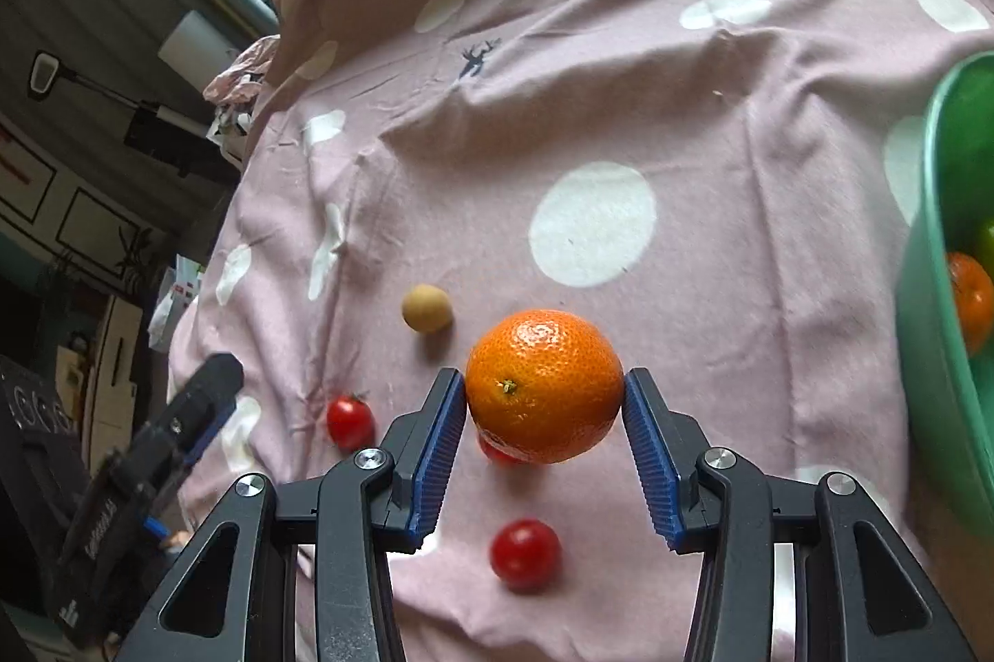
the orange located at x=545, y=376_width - 4.2cm.
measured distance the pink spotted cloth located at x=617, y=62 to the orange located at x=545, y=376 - 18.9cm.
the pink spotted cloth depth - 21.8cm.
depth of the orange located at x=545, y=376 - 10.2cm.
